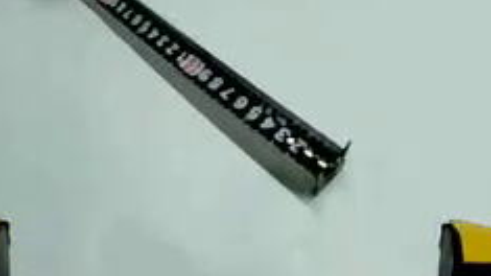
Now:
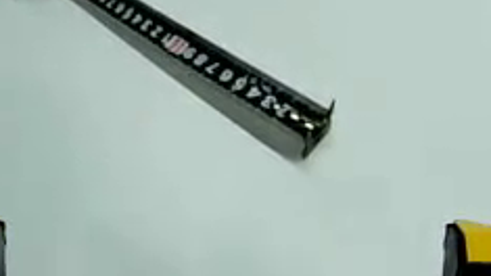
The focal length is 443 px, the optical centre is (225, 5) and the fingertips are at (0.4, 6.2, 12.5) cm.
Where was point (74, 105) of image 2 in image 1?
[83, 119]
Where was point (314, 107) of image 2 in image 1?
[329, 145]
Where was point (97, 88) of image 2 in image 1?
[107, 104]
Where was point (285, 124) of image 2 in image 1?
[297, 161]
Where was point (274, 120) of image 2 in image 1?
[287, 155]
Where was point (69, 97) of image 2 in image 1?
[79, 110]
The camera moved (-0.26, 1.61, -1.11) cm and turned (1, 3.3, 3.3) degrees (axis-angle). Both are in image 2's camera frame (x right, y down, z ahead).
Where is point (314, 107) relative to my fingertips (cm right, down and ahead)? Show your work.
Same point in image 1: (329, 145)
Lens distortion: too large to triangulate
Depth by eye ≈ 21.8 cm
Right of the camera ≈ 4.5 cm
Down from the camera ≈ 5.2 cm
From the fingertips = (right, down, depth) − fingertips = (4.5, 5.2, 21.8) − (0.4, 6.2, 12.5) = (4.1, -1.0, 9.3) cm
Is that point where the fingertips would close? no
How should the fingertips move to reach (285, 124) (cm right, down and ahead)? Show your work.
Same point in image 1: (297, 161)
Lens distortion: too large to triangulate
Depth by eye ≈ 21.2 cm
Right of the camera ≈ 3.0 cm
Down from the camera ≈ 5.9 cm
From the fingertips = (right, down, depth) − fingertips = (3.0, 5.9, 21.2) − (0.4, 6.2, 12.5) = (2.6, -0.3, 8.7) cm
Is that point where the fingertips would close? no
